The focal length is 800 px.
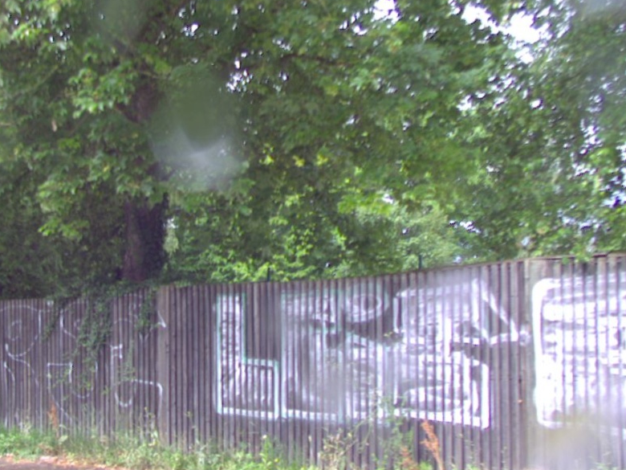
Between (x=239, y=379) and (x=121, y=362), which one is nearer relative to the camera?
(x=239, y=379)

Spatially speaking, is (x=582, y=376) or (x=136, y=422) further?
(x=136, y=422)

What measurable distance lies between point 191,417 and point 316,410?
1496 mm

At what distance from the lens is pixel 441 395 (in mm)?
7443

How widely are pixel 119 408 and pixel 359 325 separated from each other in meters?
3.07

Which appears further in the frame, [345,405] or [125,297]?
[125,297]

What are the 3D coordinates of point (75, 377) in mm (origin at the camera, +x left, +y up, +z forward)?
(2895, -1680, 9421)

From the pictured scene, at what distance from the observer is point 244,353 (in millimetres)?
8447

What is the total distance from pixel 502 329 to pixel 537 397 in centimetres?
61

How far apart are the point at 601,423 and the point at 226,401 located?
3.53 metres

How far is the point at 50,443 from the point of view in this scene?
8.75 meters

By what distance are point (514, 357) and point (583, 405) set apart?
626 millimetres

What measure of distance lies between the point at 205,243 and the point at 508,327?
15.9 ft

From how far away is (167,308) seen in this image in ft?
29.5

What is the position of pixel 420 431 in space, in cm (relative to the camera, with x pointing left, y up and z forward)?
(-93, -172, 745)

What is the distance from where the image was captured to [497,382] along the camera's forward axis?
23.8 ft

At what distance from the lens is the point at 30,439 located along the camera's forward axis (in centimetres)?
881

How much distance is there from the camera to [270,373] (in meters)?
8.29

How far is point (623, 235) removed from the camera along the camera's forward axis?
7023 millimetres

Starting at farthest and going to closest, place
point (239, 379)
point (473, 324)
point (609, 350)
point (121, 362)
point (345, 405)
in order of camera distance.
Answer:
point (121, 362) → point (239, 379) → point (345, 405) → point (473, 324) → point (609, 350)

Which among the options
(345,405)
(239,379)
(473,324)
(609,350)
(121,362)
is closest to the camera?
(609,350)

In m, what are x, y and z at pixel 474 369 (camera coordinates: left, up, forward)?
(-1.36, -1.16, 7.34)

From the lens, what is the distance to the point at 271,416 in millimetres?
8205
